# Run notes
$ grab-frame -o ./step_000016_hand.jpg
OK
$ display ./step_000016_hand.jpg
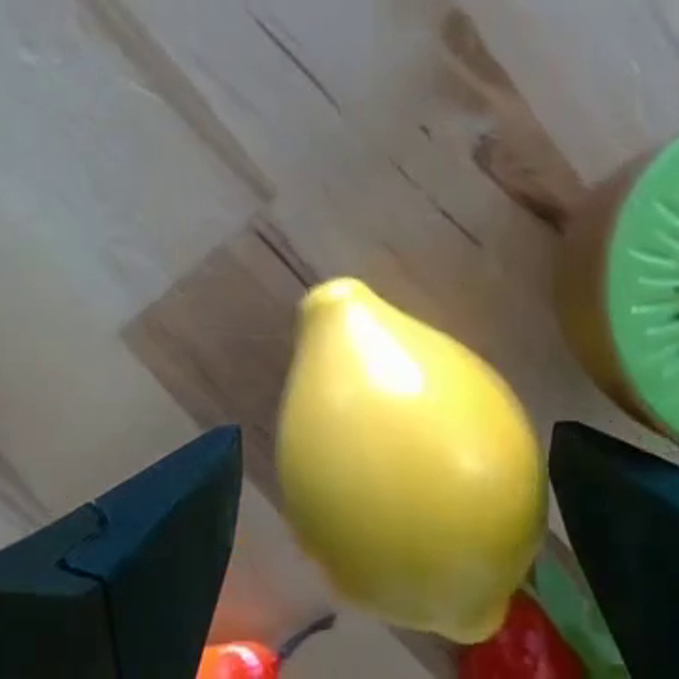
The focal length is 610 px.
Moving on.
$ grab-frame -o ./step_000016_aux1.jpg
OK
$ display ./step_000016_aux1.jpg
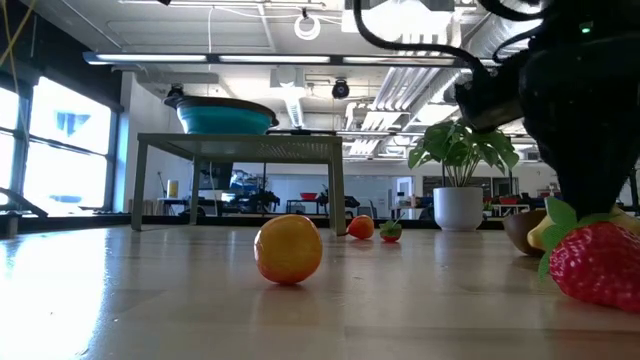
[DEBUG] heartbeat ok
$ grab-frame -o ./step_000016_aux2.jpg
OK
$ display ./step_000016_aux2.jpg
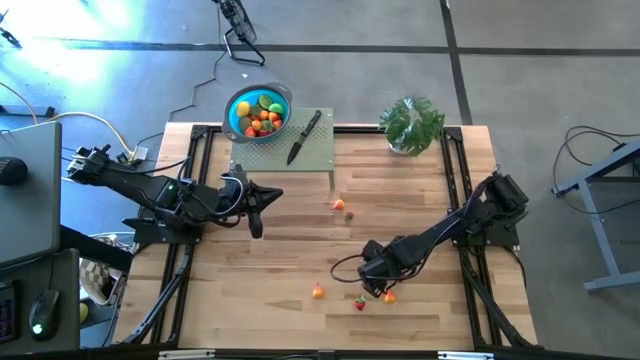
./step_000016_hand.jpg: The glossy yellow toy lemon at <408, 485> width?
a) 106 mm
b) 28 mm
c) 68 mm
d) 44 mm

d)

